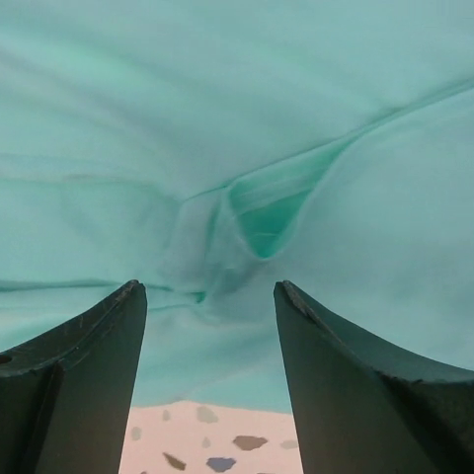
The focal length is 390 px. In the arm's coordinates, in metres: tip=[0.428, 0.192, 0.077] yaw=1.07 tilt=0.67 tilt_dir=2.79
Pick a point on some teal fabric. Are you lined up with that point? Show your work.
Teal fabric: pixel (209, 152)
Going straight down, the gripper lands at: (223, 251)
Error right in the picture ≈ -0.007 m
Error up in the picture ≈ 0.053 m
Picture right, in the arm's axes = (cos(yaw), sin(yaw)) = (cos(1.07), sin(1.07)) = (0.480, 0.877)
Picture up, in the arm's axes = (-sin(yaw), cos(yaw)) = (-0.877, 0.480)
Move = error right × picture right + error up × picture up = -0.007 × (0.480, 0.877) + 0.053 × (-0.877, 0.480) = (-0.050, 0.019) m
New position = tip + move = (0.428, 0.192) + (-0.050, 0.019) = (0.378, 0.211) m
Distance to move = √((-0.050)² + 0.019²) = 0.053 m
Lined up (within 0.02 m)? 0.053 ≥ 0.02, so no
